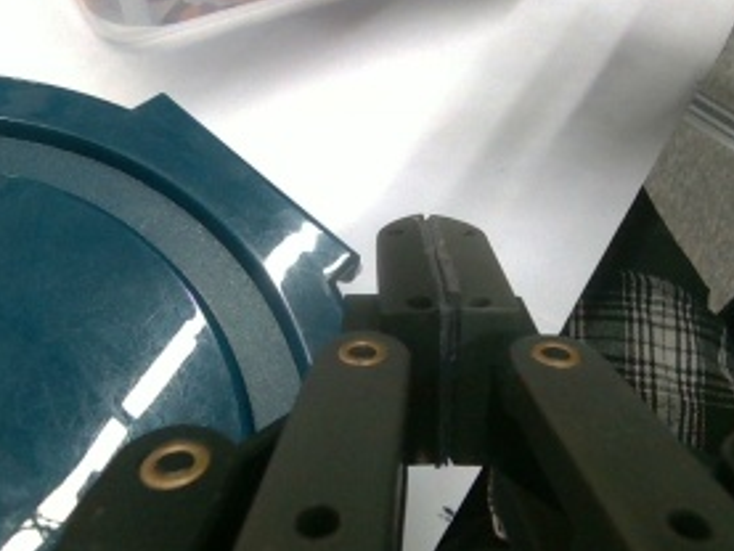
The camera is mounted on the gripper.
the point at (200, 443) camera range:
0.063 m
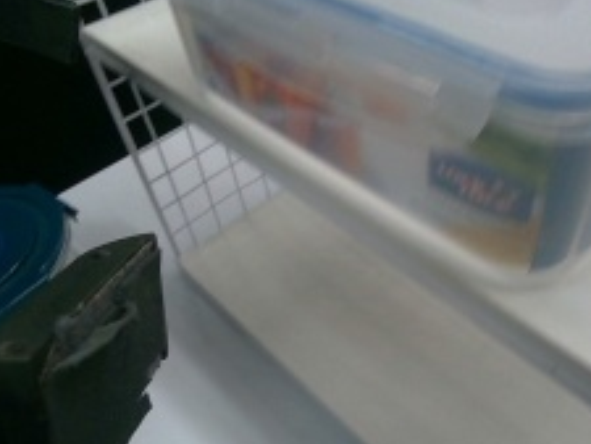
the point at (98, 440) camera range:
0.078 m
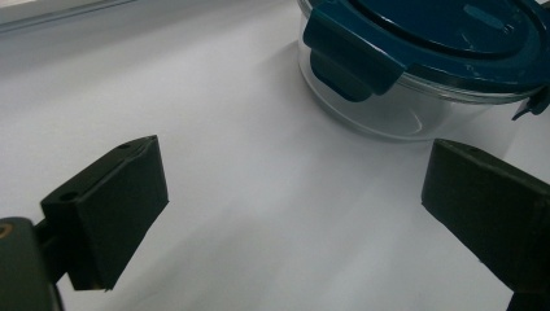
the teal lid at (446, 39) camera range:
0.125 m
